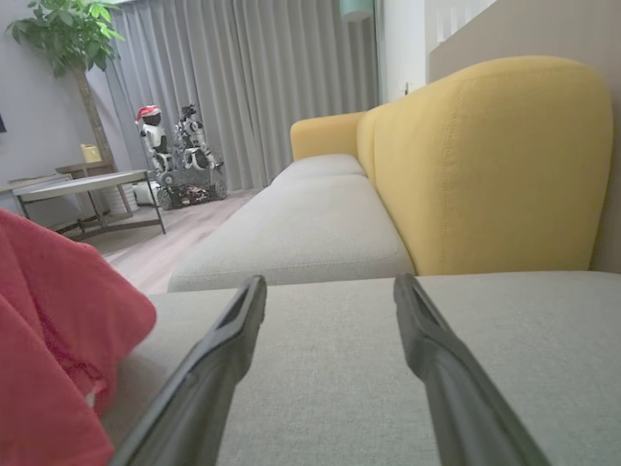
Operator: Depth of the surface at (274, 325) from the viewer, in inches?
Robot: ~15.0 inches
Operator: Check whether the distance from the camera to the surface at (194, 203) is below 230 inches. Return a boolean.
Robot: true
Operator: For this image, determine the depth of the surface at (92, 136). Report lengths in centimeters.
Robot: ~341.1 centimeters
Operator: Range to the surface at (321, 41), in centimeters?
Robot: ~348.9 centimeters
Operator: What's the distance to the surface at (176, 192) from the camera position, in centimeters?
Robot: ~333.8 centimeters
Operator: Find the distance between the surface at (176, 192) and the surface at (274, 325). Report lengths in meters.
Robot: ~3.275 meters
